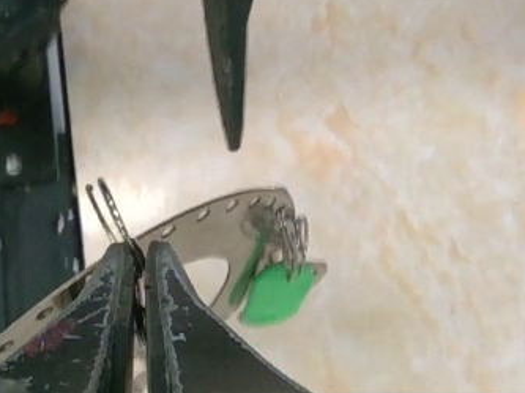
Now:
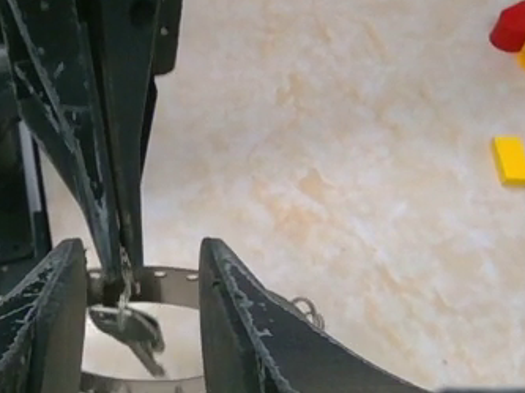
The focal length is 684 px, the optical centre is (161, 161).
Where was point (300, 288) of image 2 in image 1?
[318, 226]
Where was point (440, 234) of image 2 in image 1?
[464, 182]
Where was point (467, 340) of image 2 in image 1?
[477, 290]
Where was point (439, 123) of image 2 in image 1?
[477, 65]
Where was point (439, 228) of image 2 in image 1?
[463, 175]
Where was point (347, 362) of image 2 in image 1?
on the gripper
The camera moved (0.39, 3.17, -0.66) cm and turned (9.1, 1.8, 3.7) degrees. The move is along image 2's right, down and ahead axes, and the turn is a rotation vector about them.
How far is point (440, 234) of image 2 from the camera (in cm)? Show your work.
Same point in image 1: (464, 182)
Lens distortion: small
Corrected for the turn = (464, 182) rotated by (-9.1, -1.8, -3.7) degrees = (447, 272)
Shift in y = 272 − 234 = 38 px
Pixels from centre = 272 − 161 = 111 px
Depth = (focal length × move down − pixels from centre × move ahead) ÷ shift = (684 × 3.17 − 111 × (-0.66)) ÷ 38 = (2168.28 − (-73.26)) ÷ 38 = 2241.54 ÷ 38 = 59.0 cm
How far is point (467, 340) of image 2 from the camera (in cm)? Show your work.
Same point in image 1: (477, 290)
Lens distortion: small
Corrected for the turn = (477, 290) rotated by (-9.1, -1.8, -3.7) degrees = (475, 383)
Shift in y = 383 − 340 = 43 px
Pixels from centre = 383 − 161 = 222 px
Depth = (focal length × move down − pixels from centre × move ahead) ÷ shift = (684 × 3.17 − 222 × (-0.66)) ÷ 43 = (2168.28 − (-146.52)) ÷ 43 = 2314.8 ÷ 43 = 53.8 cm
